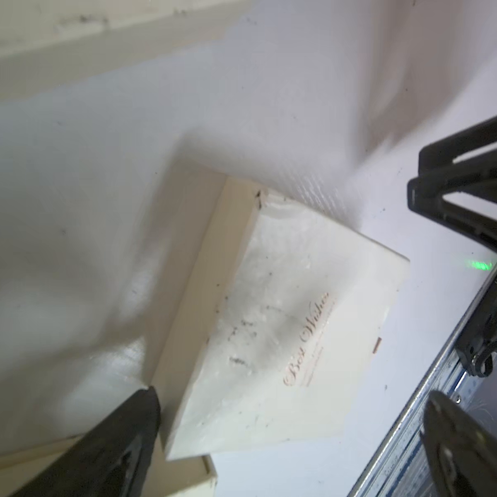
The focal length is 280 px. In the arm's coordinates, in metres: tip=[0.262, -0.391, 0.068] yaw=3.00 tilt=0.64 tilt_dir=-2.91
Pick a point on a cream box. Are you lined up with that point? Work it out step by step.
Cream box: at (281, 310)
Spot straight below the gripper: (261, 370)
Gap right in the picture: about 0.008 m
Gap up in the picture: about 0.023 m
Picture right, in the arm's axes = (cos(yaw), sin(yaw)) = (cos(3.00), sin(3.00)) = (-0.990, 0.141)
Picture up, in the arm's axes = (-sin(yaw), cos(yaw)) = (-0.141, -0.990)
Move = gap right * picture right + gap up * picture up = 0.008 * (-0.990, 0.141) + 0.023 * (-0.141, -0.990) = (-0.011, -0.022) m
Goal = tip + move = (0.262, -0.391) + (-0.011, -0.022) = (0.251, -0.413) m
Distance to move = sqrt((-0.011)^2 + (-0.022)^2) = 0.025 m
Lined up (within 0.02 m)? 0.025 >= 0.02, so no
